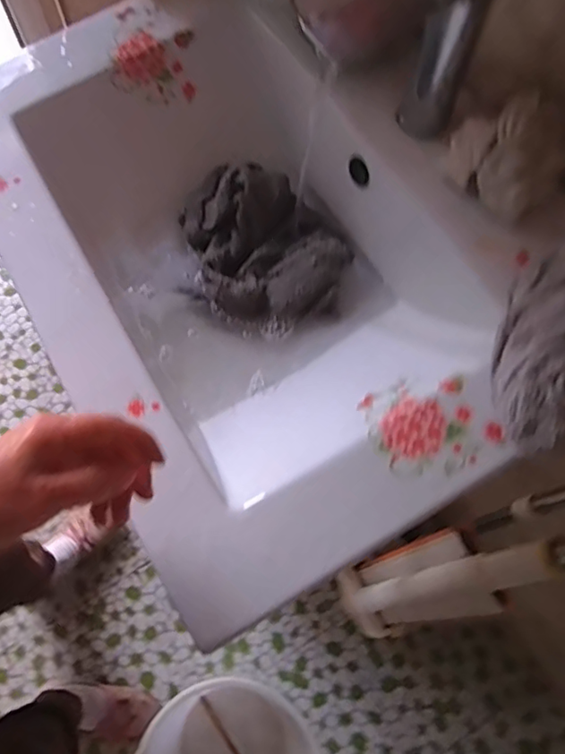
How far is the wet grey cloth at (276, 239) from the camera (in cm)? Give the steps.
Opposite edges: (190, 249), (351, 250)
Actual size ≈ 17.1 cm
Size in the image = √((351 − 190)² + (250 − 249)²) = 161 px
Focal length ≈ 550 px
Distance = focal length × actual size ÷ size in the image = 550 × 17.1 ÷ 161 = 58.4 cm
